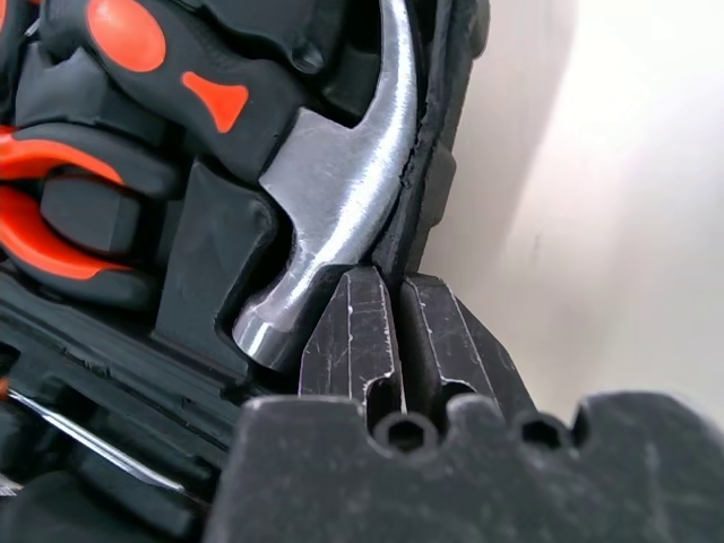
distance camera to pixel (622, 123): 12.8 cm
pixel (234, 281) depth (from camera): 9.5 cm
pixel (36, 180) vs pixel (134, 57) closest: pixel (134, 57)
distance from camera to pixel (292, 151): 9.1 cm
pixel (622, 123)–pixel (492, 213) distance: 4.5 cm
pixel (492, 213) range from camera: 13.5 cm
